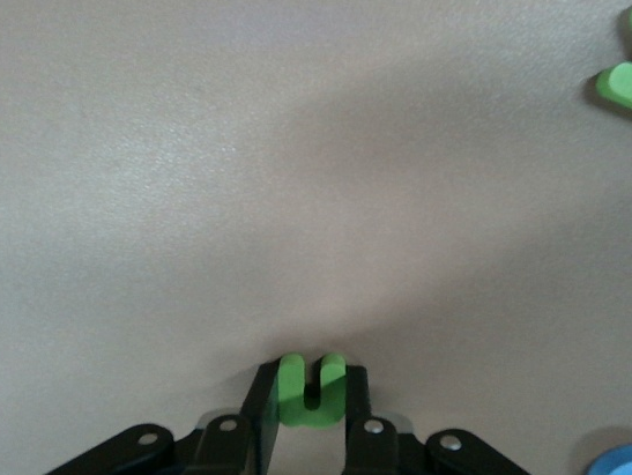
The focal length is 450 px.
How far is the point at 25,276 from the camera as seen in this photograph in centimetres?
16.1

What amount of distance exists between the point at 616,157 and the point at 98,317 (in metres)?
0.182

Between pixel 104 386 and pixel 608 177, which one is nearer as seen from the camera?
pixel 608 177

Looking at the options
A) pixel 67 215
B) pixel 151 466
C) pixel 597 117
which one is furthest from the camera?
pixel 67 215

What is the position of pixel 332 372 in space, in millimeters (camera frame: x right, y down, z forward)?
(6, 46, 152)

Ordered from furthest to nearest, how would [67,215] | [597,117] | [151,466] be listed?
[67,215], [597,117], [151,466]

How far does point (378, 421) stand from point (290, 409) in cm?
4.1

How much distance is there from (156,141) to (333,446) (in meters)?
0.125

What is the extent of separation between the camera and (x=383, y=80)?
0.137 metres

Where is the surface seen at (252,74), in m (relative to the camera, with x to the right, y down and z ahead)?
(-0.020, -0.051, 0.140)

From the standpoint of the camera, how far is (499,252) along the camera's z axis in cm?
14.6

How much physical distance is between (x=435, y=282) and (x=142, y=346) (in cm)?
10.6

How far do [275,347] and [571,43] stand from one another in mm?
137

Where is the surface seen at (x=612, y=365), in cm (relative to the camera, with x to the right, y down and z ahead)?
(10.4, 4.5, 15.0)

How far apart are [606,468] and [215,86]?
189 mm

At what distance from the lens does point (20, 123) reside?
0.149 meters

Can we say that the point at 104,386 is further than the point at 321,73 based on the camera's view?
Yes

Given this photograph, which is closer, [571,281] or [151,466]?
[151,466]

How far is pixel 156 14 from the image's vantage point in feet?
0.455

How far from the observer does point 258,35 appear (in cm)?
13.8

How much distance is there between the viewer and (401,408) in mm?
160

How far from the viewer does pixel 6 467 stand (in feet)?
0.585

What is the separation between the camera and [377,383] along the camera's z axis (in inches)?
6.26
